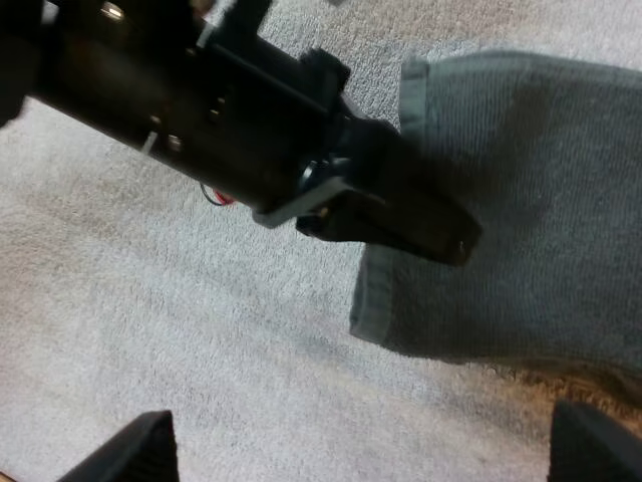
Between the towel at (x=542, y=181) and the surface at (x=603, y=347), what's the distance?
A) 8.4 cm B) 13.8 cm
A) 8.4 cm
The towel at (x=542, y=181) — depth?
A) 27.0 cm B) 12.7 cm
A) 27.0 cm
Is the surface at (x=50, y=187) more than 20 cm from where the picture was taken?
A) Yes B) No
A) Yes
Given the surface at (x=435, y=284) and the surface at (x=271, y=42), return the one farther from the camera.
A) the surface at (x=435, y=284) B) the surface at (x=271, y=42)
B) the surface at (x=271, y=42)
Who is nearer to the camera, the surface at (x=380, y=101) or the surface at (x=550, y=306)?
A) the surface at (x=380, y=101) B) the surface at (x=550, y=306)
B) the surface at (x=550, y=306)
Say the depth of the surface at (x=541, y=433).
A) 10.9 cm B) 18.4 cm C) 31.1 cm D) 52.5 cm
C) 31.1 cm
